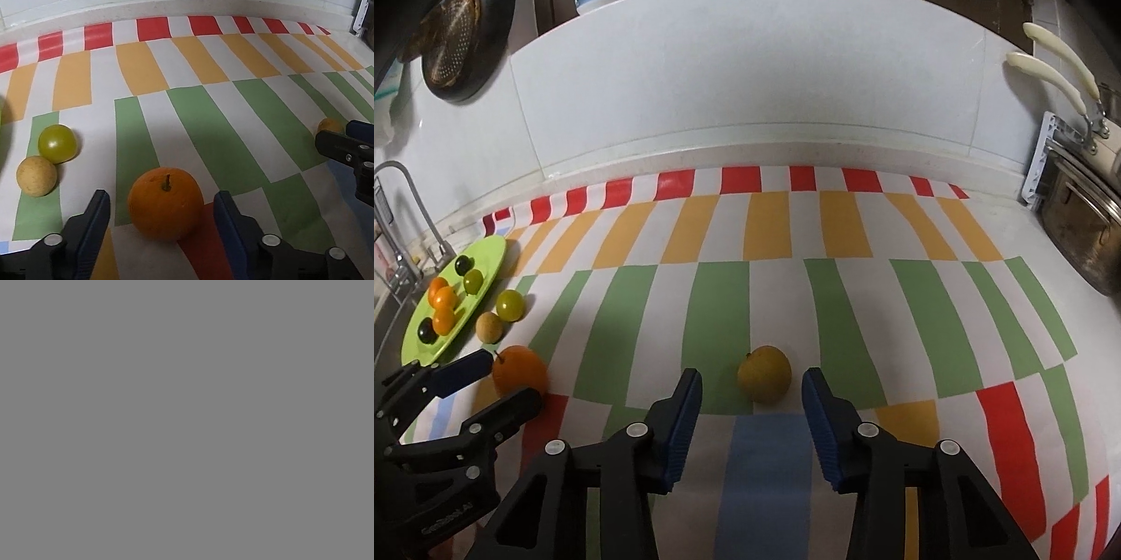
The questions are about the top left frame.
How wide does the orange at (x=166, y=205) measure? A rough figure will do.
4cm
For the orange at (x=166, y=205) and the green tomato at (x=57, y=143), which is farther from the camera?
the green tomato
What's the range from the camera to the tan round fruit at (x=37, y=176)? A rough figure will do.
13cm
